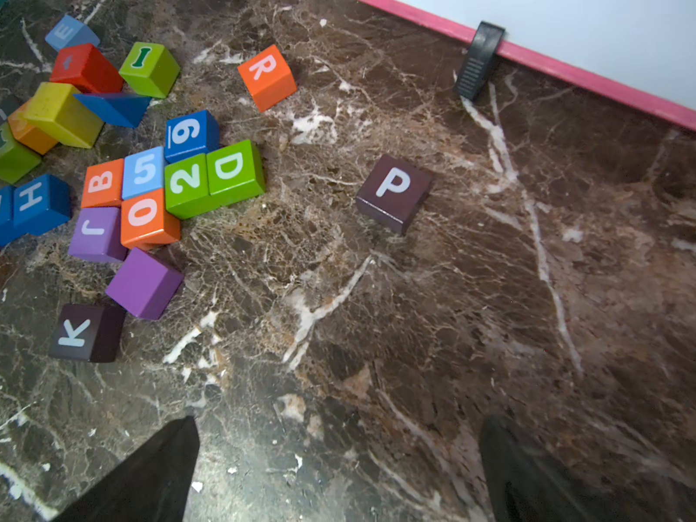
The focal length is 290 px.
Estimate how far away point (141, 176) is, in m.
0.189
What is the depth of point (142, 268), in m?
0.170
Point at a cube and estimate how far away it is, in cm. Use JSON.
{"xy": [150, 69], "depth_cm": 21.1}
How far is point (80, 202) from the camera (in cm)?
21.5
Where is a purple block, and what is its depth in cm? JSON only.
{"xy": [95, 242], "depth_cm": 18.1}
